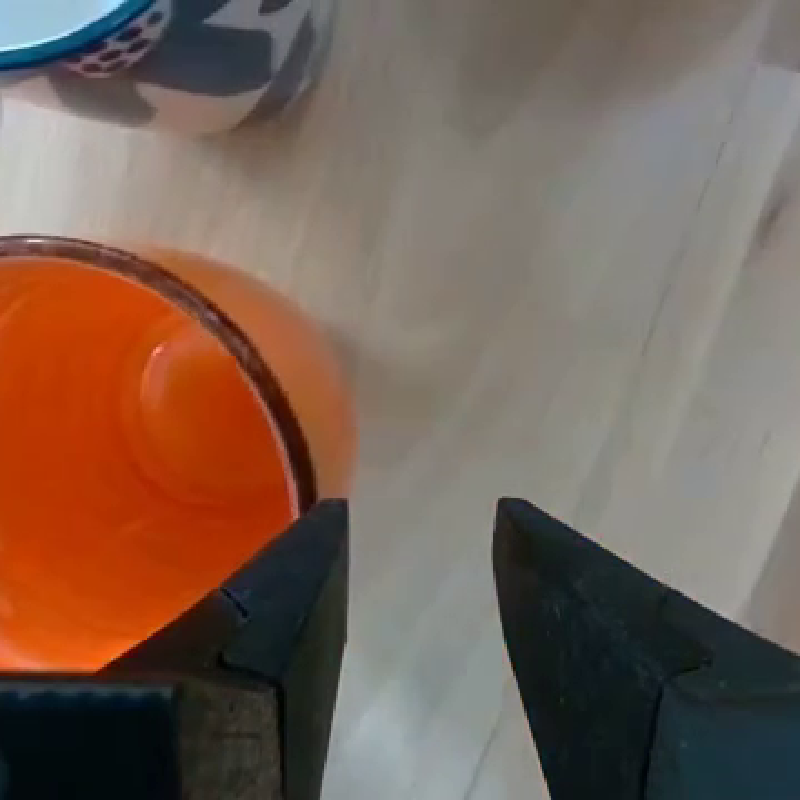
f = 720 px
How far in front of the end effector tip, along its axis, is the blue mug?
Around 0.029 m
How should I move — left/right, up/down — so the gripper aims at the blue mug?
0.041 m left, 0.068 m up
